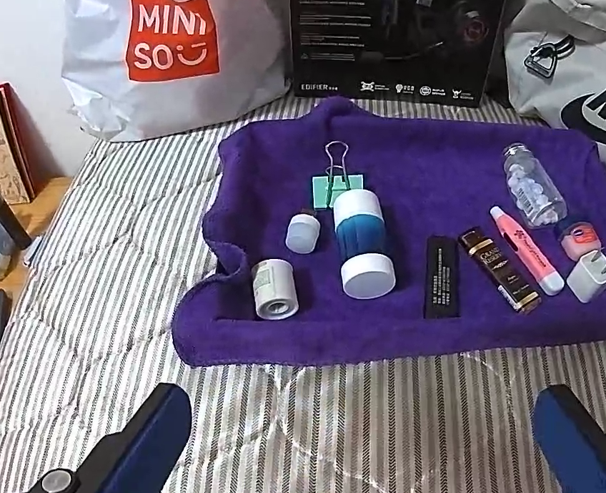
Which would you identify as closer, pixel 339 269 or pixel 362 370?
pixel 362 370

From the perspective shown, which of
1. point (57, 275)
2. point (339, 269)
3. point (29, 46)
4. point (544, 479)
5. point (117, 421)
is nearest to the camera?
point (544, 479)

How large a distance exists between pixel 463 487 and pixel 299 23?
0.420 meters

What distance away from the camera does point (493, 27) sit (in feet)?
1.218

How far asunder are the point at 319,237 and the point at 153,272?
137mm

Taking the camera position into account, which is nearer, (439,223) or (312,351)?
(312,351)

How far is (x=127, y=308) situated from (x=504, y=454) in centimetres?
29.0

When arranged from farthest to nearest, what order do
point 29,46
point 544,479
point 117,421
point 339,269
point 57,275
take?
point 29,46 → point 57,275 → point 339,269 → point 117,421 → point 544,479

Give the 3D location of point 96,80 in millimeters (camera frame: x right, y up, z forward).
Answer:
(-211, 165, 385)

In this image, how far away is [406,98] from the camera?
18.00 inches

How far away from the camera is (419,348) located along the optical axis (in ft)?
0.871

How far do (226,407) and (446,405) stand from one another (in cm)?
14.2

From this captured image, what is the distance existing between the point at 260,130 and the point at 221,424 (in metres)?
0.249

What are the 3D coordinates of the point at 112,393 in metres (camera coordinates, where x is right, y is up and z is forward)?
(-0.138, -0.101, 0.279)

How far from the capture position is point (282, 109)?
462 mm

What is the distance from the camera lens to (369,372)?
0.907 ft

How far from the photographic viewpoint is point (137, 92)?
38.1 centimetres

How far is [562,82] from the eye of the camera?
14.33 inches

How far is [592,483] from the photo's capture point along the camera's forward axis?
0.216 feet

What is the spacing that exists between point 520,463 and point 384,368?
110mm

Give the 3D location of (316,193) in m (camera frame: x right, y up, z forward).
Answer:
(0.011, 0.043, 0.356)

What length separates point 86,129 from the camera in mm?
438
